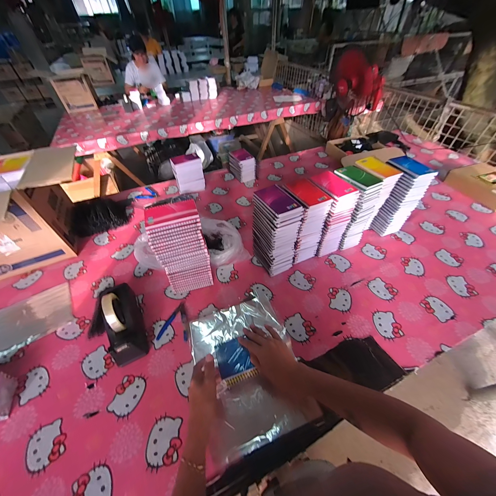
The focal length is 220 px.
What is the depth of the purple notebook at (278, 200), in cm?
62.4
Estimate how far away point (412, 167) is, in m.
0.719
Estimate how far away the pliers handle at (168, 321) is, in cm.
65.6
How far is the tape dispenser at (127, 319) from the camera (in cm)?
60.4
